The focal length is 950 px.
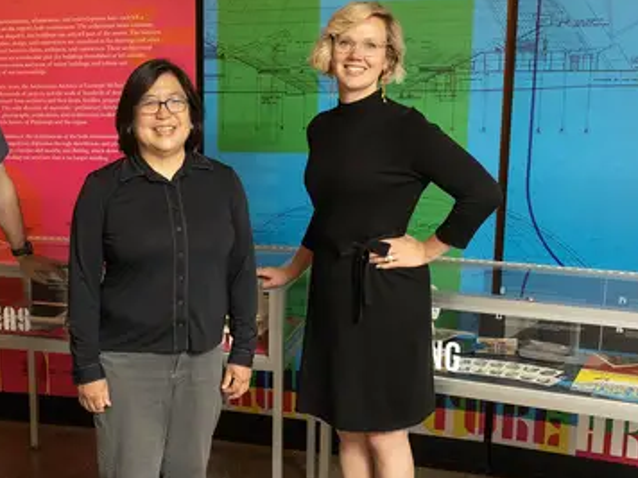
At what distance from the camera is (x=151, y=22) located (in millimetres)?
3757

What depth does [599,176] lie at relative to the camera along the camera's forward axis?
3.45 metres

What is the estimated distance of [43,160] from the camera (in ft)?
12.9

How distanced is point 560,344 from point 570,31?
3.87 feet

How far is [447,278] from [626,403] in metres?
0.62

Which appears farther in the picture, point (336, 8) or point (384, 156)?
point (336, 8)

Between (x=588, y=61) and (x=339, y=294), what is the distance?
1407 millimetres

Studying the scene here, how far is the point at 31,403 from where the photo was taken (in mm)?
3838

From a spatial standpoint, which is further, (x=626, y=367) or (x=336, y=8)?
(x=336, y=8)

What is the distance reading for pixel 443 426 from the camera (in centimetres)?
377

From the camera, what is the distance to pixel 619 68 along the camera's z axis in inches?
133

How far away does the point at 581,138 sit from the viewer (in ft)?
11.3

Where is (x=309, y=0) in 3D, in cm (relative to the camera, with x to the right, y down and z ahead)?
(-4, -90, 363)

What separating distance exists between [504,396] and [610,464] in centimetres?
103

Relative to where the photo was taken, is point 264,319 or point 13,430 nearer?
point 264,319

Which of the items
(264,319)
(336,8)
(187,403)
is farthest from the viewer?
(336,8)

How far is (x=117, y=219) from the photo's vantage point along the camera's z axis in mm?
2276

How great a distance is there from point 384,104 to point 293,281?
0.72 metres

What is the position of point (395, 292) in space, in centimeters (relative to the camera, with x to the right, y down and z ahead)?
(20, 14, 256)

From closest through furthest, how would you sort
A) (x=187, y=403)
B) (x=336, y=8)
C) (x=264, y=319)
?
(x=187, y=403) → (x=264, y=319) → (x=336, y=8)

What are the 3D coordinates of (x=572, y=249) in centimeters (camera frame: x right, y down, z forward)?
(89, 4, 350)

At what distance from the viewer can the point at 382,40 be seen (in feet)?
8.18

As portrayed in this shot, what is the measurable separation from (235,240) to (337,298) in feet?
1.13
